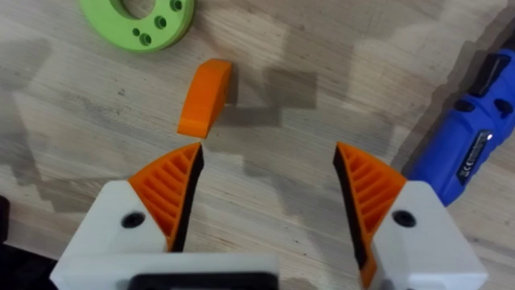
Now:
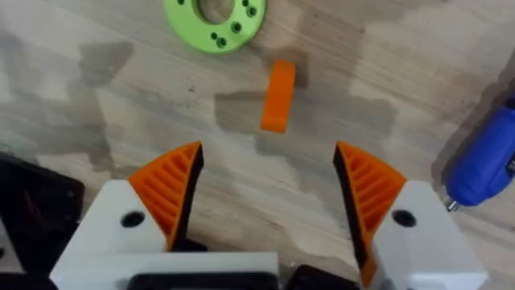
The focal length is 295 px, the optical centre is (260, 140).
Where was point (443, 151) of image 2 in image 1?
[396, 157]
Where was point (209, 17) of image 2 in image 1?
[133, 11]
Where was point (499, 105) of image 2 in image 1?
[450, 107]
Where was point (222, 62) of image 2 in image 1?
[152, 62]
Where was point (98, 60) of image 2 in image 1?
[13, 60]
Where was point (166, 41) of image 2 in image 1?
[88, 39]
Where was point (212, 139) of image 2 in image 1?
[148, 148]
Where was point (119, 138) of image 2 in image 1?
[44, 147]
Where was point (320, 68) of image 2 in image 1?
[260, 69]
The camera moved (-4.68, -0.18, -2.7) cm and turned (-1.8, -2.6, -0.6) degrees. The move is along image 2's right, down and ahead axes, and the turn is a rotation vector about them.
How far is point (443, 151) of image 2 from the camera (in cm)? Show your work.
Match in image 1: (396, 157)
Lens distortion: small
Without the rotation = (396, 157) rotated by (1.8, 2.6, 0.6) degrees = (412, 150)
Parallax in x = 412 - 443 = -31 px
Pixels from centre = 412 - 260 = 152 px
Depth = (focal length * move right - pixels from centre * move ahead) / parallax = (295 * (-4.68) - 152 * (-2.7)) / (-31) = (-1380.6 - (-410.4)) / (-31) = -970.2 / (-31) = 31.3 cm
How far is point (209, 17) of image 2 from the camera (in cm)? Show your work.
Match in image 1: (133, 11)
Lens distortion: small
Without the rotation = (133, 11) rotated by (1.8, 2.6, 0.6) degrees = (148, 1)
Parallax in x = 148 - 209 = -61 px
Pixels from centre = 148 - 260 = -112 px
Depth = (focal length * move right - pixels from centre * move ahead) / parallax = (295 * (-4.68) - (-112) * (-2.7)) / (-61) = (-1380.6 - 302.4) / (-61) = -1683 / (-61) = 27.6 cm
